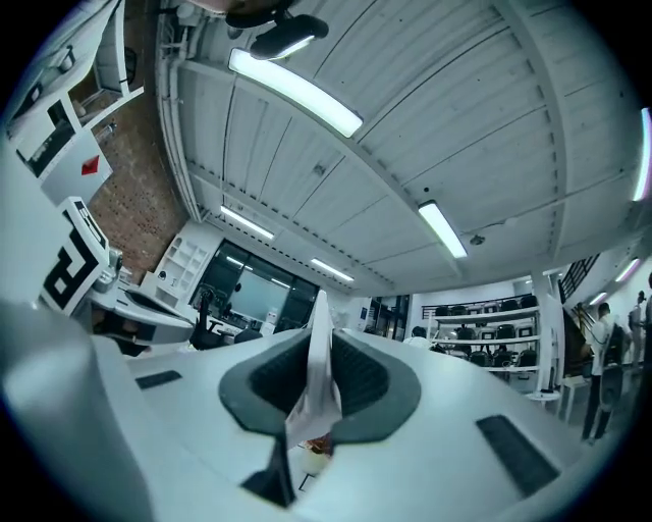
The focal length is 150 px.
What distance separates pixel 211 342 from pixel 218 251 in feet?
9.901

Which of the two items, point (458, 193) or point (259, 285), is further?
point (259, 285)

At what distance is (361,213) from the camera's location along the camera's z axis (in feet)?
7.448

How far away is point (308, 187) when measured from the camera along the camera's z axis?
6.918ft

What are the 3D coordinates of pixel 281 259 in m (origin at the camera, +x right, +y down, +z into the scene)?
(-1.363, 0.150, 4.639)

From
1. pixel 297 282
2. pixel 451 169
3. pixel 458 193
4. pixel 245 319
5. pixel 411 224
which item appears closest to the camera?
pixel 451 169

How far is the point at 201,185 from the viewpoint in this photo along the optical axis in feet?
8.597

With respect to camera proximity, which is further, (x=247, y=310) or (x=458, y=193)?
(x=247, y=310)

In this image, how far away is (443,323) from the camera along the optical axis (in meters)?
2.555

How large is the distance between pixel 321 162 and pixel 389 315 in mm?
5408

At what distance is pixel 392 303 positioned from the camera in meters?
5.353

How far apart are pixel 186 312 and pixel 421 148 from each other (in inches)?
211.27

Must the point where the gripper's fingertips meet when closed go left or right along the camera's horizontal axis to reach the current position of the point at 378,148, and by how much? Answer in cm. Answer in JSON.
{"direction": "right", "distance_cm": 55.4}

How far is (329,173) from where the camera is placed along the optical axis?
1829 mm

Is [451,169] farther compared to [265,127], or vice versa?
[265,127]

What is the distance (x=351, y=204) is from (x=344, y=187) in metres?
0.314

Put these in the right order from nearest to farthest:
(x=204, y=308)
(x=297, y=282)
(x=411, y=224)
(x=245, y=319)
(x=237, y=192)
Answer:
(x=204, y=308) < (x=411, y=224) < (x=237, y=192) < (x=245, y=319) < (x=297, y=282)

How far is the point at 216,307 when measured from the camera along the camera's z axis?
357.0cm

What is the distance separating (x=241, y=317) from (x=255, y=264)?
1600 millimetres

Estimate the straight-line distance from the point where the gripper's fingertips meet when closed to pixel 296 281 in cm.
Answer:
490.4

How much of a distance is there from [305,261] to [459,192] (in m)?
3.991

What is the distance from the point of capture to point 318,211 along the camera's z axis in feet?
8.256

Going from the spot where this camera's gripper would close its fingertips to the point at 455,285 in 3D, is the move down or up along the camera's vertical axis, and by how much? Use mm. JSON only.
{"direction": "down", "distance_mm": 626}

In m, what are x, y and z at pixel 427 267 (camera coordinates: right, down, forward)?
(2.179, 0.279, 2.934)

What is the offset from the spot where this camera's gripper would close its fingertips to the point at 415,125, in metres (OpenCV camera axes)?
(0.828, -1.235, 0.933)

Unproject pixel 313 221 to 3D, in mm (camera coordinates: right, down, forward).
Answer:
(-231, -609, 2793)

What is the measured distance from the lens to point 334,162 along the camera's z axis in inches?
65.62
